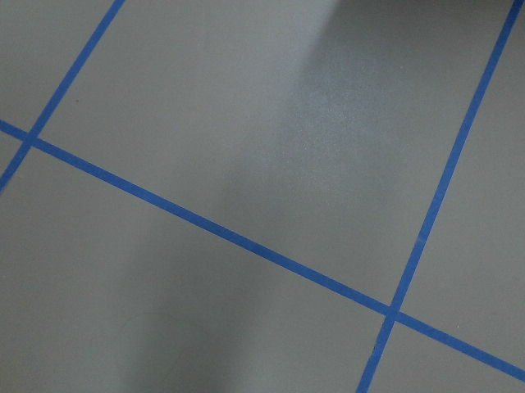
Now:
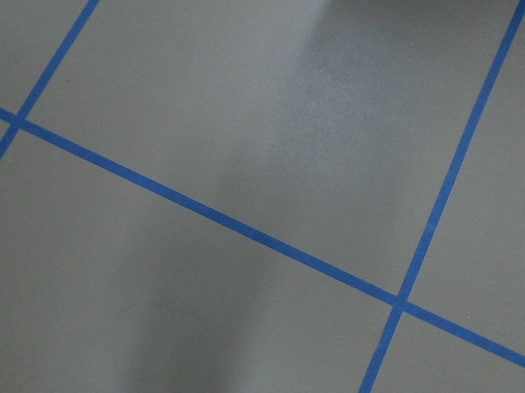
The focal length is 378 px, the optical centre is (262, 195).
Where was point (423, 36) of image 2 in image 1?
[413, 60]
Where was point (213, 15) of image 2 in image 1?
[216, 40]
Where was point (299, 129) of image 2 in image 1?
[297, 148]
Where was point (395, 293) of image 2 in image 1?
[388, 304]
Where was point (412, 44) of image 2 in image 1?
[402, 68]
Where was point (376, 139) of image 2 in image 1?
[369, 157]
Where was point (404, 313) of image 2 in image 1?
[396, 322]
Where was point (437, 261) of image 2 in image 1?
[427, 273]
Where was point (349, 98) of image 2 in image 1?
[343, 118]
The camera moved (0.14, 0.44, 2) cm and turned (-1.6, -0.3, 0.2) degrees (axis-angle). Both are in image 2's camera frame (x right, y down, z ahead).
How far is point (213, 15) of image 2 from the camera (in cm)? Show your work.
Match in image 1: (216, 40)
Lens distortion: small
Corrected for the turn = (216, 40) rotated by (1.6, 0.3, -0.2) degrees = (217, 28)
Disparity in y = 28 - 15 = 13 px
Pixels from centre = 28 - 195 = -167 px
Depth = (focal length · move down - pixels from centre · move ahead) / disparity = (378 · 0.44 - (-167) · 2) / 13 = (166.32 - (-334)) / 13 = 500.32 / 13 = 38.5 cm
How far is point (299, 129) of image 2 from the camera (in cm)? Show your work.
Match in image 1: (297, 148)
Lens distortion: small
Corrected for the turn = (297, 148) rotated by (1.6, 0.3, -0.2) degrees = (299, 137)
Disparity in y = 137 - 129 = 8 px, too small to triangulate
Depth by eye ≈ 37.4 cm
